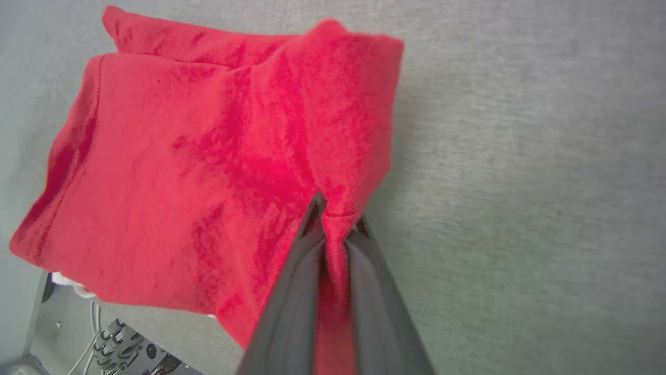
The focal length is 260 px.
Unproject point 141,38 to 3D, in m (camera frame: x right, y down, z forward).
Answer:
(-0.123, -0.095, 0.158)

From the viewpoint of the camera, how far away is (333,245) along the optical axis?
0.08 metres

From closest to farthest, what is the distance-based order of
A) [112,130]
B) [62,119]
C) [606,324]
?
1. [606,324]
2. [112,130]
3. [62,119]

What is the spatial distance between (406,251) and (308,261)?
0.190 ft

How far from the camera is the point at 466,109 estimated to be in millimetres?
108

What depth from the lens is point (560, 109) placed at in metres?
0.10

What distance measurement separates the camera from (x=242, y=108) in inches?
5.29

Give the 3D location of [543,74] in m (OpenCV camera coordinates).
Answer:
(0.087, -0.045, 0.100)

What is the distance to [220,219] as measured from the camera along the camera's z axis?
12.9cm

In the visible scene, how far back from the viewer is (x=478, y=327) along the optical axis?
4.05 inches

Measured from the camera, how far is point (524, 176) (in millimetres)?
100

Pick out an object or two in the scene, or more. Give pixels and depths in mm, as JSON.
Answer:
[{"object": "garment", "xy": [208, 156], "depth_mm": 136}]

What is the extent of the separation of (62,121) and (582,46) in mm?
376

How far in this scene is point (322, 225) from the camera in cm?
8.7

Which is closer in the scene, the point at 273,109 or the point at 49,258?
the point at 273,109

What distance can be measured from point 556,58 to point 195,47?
0.19 meters

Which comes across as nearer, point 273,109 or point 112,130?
point 273,109

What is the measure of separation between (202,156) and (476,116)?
0.14m
